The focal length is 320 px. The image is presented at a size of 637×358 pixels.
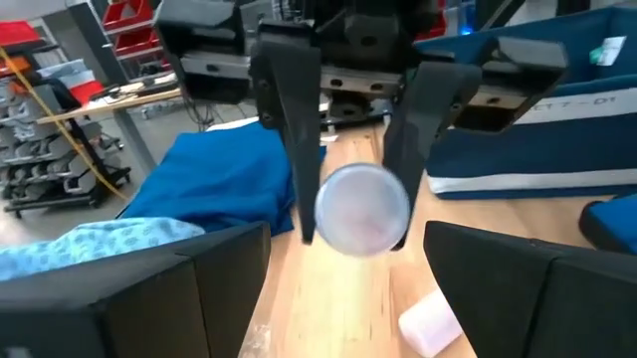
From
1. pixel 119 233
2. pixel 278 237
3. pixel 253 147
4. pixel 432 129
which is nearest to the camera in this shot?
pixel 432 129

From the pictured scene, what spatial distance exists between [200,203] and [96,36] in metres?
4.410

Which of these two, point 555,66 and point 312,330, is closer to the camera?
point 555,66

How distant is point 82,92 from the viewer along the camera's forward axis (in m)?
2.063

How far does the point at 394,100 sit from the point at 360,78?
0.076 feet

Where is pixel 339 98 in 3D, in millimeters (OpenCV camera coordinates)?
(10, -45, 173)

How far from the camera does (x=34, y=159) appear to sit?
224.1 cm

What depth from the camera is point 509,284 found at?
0.079 meters

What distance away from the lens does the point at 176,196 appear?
1.432 ft

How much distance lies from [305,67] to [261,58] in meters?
0.018

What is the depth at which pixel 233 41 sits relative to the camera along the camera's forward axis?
0.146m

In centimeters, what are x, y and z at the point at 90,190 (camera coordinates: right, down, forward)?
(-175.2, 6.6, 241.9)

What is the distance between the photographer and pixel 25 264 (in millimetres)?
298

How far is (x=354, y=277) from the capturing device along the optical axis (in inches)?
12.64

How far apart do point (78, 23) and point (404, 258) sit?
473.8 cm

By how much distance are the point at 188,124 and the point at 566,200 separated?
3.494m

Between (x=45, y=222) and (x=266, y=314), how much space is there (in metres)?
2.898

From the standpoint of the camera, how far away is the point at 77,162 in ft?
7.640

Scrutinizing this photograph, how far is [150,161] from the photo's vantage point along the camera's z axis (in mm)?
2568

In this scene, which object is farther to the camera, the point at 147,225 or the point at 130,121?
the point at 130,121

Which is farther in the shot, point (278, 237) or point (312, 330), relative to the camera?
point (278, 237)

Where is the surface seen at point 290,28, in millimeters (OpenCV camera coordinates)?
(-14, -67, 140)

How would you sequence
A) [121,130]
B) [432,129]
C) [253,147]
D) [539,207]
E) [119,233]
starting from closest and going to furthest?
[432,129]
[119,233]
[539,207]
[253,147]
[121,130]
